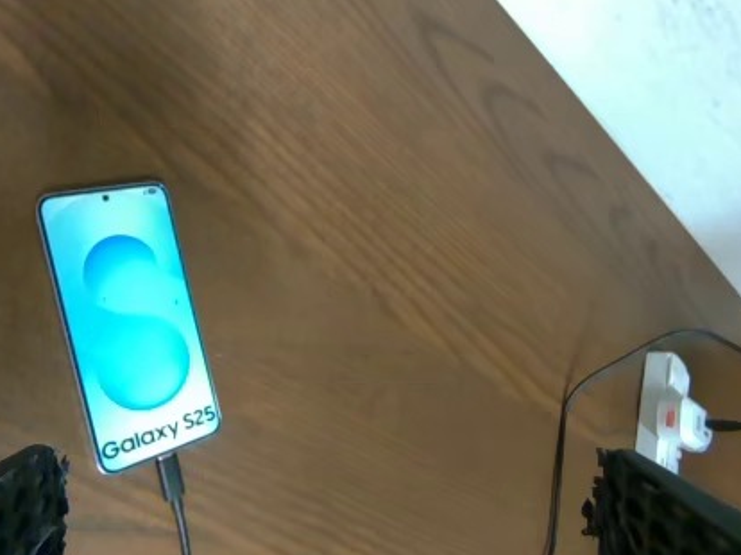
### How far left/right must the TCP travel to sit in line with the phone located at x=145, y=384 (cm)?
That's 9.6 cm to the left.

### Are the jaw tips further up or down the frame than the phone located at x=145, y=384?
In the frame, the jaw tips appear further down.

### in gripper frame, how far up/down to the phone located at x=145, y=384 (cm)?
The gripper should go 11.5 cm down.

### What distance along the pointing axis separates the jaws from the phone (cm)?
The phone: 18.2 cm.

